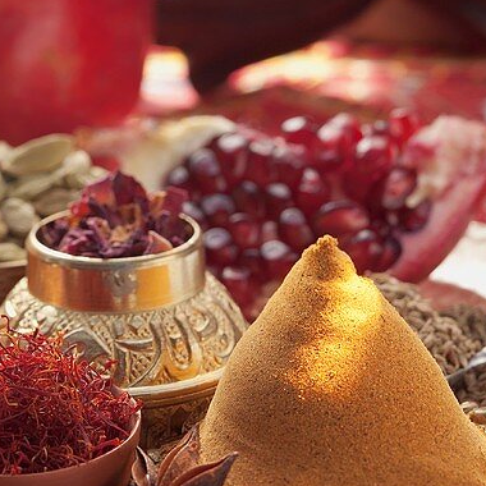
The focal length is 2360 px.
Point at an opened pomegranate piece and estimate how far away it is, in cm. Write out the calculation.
Position in the image: (322, 189)
Edge pixels: (128, 170), (482, 187)
Span in pixels = √((482 - 128)² + (187 - 170)²) = 354 px
Real span ≈ 8.5 cm
Depth = focal length × real span / span in pixels = 2360 × 8.5 / 354 = 56.7 cm
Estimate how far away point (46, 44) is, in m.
0.64
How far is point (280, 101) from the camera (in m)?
0.76
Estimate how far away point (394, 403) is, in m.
0.44
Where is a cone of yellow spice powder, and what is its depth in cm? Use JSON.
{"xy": [347, 416], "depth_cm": 43.9}
